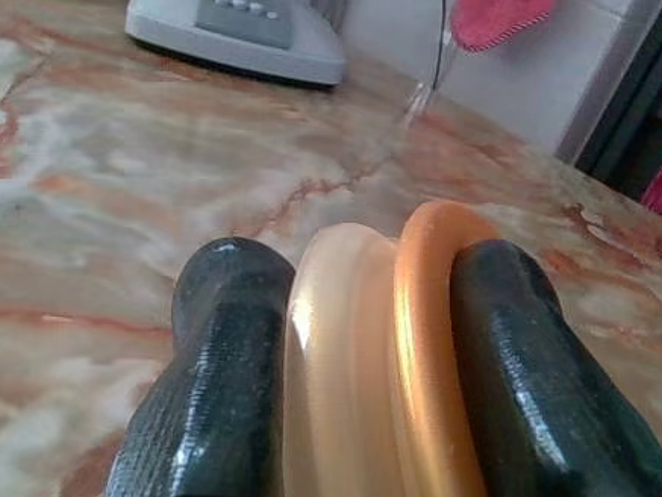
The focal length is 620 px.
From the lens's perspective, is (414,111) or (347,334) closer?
(347,334)

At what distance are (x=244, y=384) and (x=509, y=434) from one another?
0.092ft

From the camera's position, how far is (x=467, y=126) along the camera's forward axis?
71.4 centimetres

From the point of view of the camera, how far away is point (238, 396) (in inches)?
2.50

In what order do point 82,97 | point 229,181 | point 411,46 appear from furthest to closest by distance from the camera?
point 411,46 > point 82,97 > point 229,181

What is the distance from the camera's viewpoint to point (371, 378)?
0.239 feet

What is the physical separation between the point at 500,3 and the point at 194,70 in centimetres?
43.8

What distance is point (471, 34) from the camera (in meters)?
0.826

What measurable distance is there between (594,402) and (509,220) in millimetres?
476

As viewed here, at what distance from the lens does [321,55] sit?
0.642 m

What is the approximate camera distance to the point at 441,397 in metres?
0.071

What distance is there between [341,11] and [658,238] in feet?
2.103

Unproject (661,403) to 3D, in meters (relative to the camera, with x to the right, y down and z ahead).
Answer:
(0.195, 0.092, 0.362)

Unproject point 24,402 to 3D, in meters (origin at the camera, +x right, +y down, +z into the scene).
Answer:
(-0.117, 0.059, 0.232)

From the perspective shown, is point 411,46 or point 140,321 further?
point 411,46

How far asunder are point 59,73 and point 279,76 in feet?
0.711

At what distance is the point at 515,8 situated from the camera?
2.611 ft

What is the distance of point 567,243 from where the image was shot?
20.34 inches

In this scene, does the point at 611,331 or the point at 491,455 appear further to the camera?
the point at 611,331

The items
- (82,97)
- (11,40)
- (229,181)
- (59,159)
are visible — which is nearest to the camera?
(59,159)

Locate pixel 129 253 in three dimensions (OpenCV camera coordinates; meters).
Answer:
(-0.108, 0.003, 0.327)

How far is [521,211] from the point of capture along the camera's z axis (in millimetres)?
544

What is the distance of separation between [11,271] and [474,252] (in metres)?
0.263
